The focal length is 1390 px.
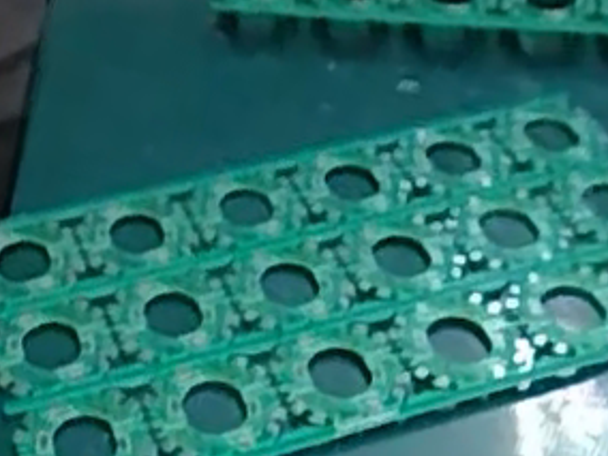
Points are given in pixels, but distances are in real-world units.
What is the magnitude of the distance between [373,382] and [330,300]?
0.036 metres

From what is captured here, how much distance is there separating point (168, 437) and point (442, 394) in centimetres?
7.2

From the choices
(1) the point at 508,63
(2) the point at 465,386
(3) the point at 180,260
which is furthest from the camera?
(1) the point at 508,63

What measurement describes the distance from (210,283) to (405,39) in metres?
0.165

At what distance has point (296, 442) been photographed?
34.8 cm

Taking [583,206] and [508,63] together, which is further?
[508,63]

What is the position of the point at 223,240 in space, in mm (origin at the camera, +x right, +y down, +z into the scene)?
(-24, 4, 418)

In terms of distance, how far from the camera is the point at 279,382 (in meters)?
0.364

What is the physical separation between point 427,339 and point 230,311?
0.182 feet

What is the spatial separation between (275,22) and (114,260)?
157mm

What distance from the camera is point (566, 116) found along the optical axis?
1.572 feet

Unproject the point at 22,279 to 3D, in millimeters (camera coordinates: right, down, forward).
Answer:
(-81, 15, 400)

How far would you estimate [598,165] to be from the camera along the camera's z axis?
0.448 meters

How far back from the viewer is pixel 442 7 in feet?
1.759

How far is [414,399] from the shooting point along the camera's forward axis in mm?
359

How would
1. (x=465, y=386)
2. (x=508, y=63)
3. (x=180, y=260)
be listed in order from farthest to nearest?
(x=508, y=63) → (x=180, y=260) → (x=465, y=386)

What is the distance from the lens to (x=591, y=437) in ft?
1.144

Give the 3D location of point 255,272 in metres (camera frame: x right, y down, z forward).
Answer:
(-0.014, 0.013, 0.403)

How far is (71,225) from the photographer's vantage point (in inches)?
16.57

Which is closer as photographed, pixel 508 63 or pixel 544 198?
pixel 544 198

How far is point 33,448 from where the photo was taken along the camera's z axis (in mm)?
347
